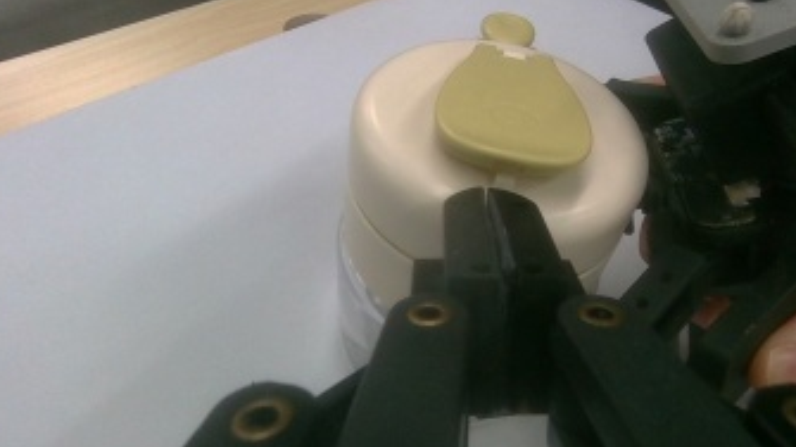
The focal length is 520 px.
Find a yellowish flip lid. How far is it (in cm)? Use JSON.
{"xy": [514, 117], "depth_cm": 9.5}
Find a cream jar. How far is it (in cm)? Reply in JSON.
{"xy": [407, 189], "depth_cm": 9.5}
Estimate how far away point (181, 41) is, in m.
0.375
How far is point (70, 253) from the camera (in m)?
0.219
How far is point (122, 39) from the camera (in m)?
0.367
